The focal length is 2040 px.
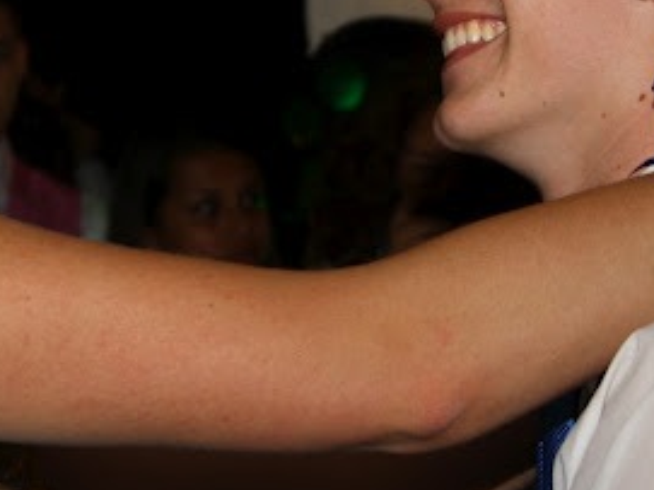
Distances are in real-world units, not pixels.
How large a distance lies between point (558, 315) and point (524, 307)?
30mm

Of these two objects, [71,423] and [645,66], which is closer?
[71,423]

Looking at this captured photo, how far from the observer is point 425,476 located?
2293 millimetres

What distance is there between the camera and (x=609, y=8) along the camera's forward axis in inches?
77.9

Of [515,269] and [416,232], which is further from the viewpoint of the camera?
[416,232]

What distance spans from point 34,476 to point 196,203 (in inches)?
112

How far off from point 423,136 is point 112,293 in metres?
2.83

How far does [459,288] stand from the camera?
1.68 metres

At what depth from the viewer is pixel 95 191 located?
593cm

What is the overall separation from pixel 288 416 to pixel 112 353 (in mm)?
153

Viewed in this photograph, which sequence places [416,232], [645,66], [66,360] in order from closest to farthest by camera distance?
[66,360] → [645,66] → [416,232]

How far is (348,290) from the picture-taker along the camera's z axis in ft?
5.50

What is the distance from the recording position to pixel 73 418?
1.61 metres

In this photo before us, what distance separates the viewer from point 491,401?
5.53 feet

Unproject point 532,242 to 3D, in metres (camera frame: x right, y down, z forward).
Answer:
(0.17, 0.00, 1.70)

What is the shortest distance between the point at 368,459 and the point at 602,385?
64 cm

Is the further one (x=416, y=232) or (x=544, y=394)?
(x=416, y=232)

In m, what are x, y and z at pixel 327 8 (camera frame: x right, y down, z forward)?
(0.00, -0.74, 6.35)

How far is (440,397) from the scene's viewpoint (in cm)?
166

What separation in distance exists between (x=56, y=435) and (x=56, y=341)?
3.4 inches

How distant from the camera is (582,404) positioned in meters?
2.02

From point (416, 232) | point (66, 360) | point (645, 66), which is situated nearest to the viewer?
point (66, 360)

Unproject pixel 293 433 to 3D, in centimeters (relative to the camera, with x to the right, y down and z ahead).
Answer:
(-3, 15, 165)
